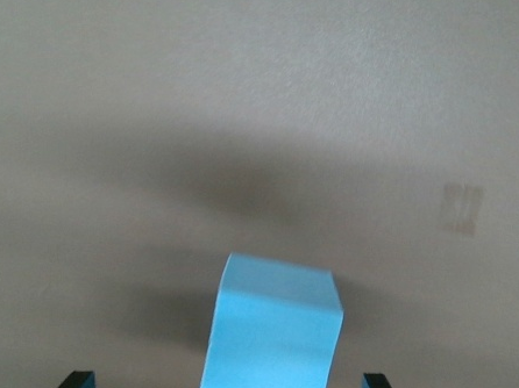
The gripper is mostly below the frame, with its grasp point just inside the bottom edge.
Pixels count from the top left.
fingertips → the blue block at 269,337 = 2.6 in
